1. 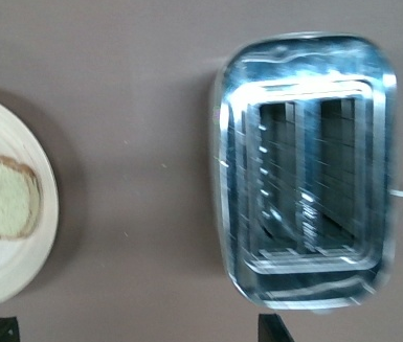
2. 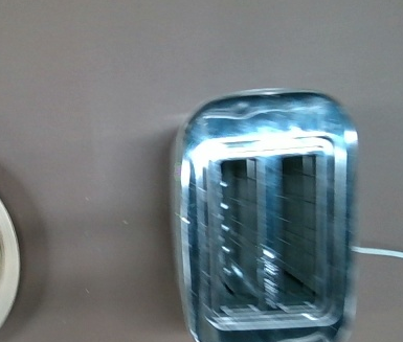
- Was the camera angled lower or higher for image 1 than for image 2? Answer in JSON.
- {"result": "lower"}
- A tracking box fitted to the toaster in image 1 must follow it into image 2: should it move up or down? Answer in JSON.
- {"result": "down"}
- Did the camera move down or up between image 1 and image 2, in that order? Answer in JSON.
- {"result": "up"}
